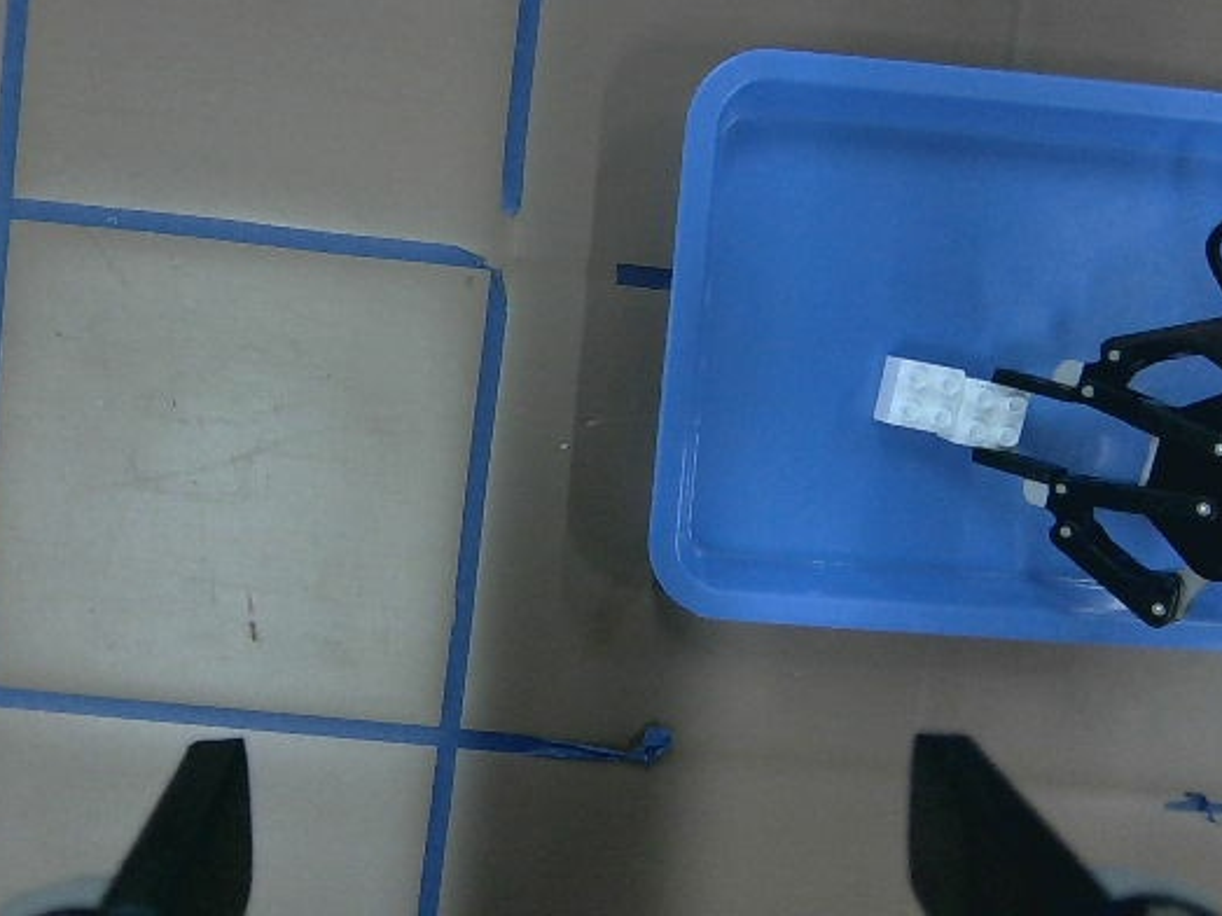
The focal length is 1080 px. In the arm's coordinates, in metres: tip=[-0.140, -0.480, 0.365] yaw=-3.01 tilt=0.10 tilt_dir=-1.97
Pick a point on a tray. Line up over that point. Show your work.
Tray: at (914, 601)
Where the gripper would land: (496, 453)
Error right in the picture ≈ 0.199 m
Error up in the picture ≈ -0.073 m
Picture right, in the arm's axes = (cos(yaw), sin(yaw)) = (cos(-3.01), sin(-3.01)) = (-0.991, -0.131)
Picture up, in the arm's axes = (-sin(yaw), cos(yaw)) = (0.131, -0.991)
Move = error right × picture right + error up × picture up = 0.199 × (-0.991, -0.131) + (-0.073) × (0.131, -0.991) = (-0.207, 0.046) m
Target = tip + move = (-0.140, -0.480) + (-0.207, 0.046) = (-0.347, -0.434) m
Length of the move = √((-0.207)² + 0.046²) = 0.212 m
Lined up to begin with (within 0.02 m)? 0.212 ≥ 0.02, so no
